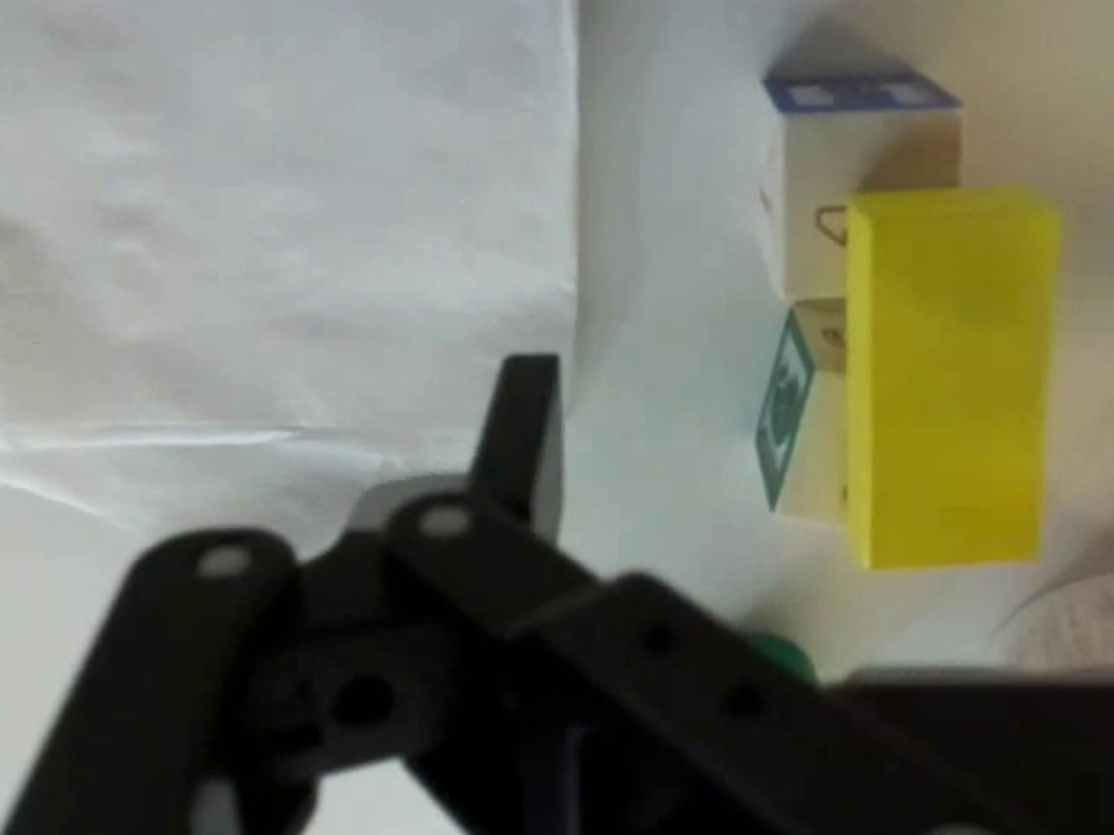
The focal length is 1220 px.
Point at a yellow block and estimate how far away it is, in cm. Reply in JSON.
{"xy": [953, 249], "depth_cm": 17.2}
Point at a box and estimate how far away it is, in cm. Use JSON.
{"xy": [804, 385], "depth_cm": 20.4}
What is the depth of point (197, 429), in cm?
22.9
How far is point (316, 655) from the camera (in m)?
0.109
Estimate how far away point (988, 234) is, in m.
0.171
